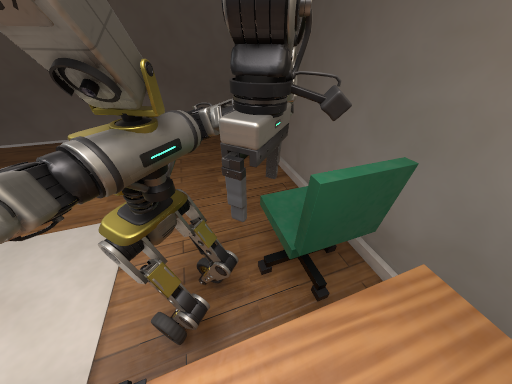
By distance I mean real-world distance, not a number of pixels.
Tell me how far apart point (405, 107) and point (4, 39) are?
4.679 meters

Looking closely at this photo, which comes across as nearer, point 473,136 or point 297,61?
point 297,61

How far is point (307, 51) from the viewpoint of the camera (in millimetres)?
1666

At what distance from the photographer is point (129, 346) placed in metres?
0.986

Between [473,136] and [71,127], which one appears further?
[71,127]

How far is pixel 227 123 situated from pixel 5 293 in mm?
2021

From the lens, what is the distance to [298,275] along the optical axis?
51.91 inches

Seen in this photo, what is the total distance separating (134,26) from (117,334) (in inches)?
151.60

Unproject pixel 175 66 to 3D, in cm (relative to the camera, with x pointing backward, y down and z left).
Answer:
(-313.4, -218.6, 140.2)

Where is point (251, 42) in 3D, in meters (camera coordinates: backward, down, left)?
(-0.169, -0.140, 0.004)

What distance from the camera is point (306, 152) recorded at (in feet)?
6.518

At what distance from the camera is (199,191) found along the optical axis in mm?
2095

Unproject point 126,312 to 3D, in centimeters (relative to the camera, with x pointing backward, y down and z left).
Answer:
(-111.4, 74.6, 80.2)

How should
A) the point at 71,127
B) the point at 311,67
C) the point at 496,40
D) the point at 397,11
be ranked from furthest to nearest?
the point at 71,127 → the point at 311,67 → the point at 397,11 → the point at 496,40

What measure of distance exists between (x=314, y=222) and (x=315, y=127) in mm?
1339

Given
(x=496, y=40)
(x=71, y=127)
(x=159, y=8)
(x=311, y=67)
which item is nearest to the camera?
(x=496, y=40)

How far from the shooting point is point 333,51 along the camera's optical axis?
1.390 m

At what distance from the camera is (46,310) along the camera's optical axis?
110.0 centimetres

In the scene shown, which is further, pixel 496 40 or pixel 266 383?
pixel 496 40

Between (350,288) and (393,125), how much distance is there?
1096mm

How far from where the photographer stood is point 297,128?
6.780 feet

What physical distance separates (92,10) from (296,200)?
1.072 meters

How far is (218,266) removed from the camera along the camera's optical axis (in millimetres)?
866
